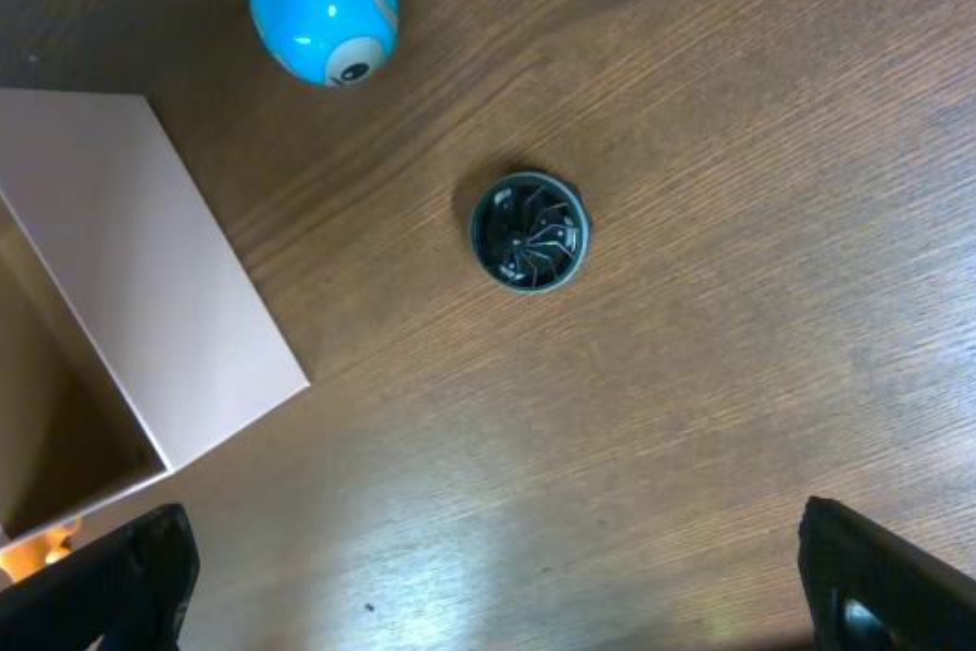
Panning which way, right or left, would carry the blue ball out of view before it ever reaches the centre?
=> right
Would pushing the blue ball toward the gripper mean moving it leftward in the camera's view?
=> no
